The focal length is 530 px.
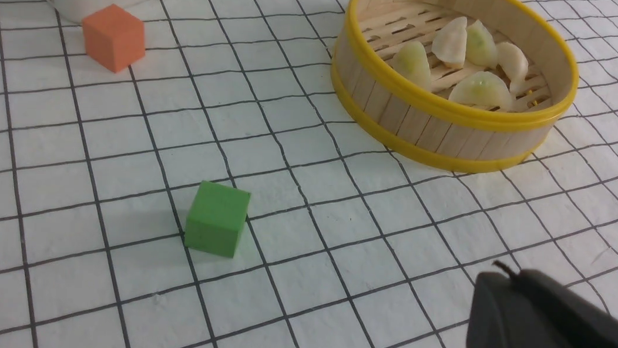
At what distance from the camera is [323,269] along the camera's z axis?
1.245 feet

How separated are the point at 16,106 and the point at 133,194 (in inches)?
4.82

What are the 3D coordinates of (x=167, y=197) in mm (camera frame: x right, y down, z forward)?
(-104, 17, 388)

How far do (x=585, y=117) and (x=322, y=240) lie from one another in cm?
36.9

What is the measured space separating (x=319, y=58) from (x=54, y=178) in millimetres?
284

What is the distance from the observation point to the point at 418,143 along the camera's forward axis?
0.455 m

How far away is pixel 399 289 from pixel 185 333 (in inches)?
6.05

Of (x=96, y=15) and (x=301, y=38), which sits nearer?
(x=96, y=15)

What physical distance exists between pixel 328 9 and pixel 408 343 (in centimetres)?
40.3

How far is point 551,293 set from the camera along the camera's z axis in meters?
0.101

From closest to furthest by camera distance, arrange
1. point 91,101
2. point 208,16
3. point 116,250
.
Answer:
point 116,250 → point 91,101 → point 208,16

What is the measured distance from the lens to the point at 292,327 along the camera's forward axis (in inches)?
13.62

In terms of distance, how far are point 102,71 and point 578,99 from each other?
50.8 centimetres

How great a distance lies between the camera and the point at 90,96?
434 mm

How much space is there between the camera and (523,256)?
1.424 ft

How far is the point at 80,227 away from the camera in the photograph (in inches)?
13.97

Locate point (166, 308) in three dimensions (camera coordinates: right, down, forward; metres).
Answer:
(-0.090, 0.085, 0.333)

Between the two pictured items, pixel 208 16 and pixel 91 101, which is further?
pixel 208 16

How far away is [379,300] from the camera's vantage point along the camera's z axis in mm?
375

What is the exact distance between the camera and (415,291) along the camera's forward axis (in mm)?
386

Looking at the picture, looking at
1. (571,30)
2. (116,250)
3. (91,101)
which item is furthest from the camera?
(571,30)

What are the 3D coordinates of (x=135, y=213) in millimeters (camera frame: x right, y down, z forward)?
(-122, 28, 372)
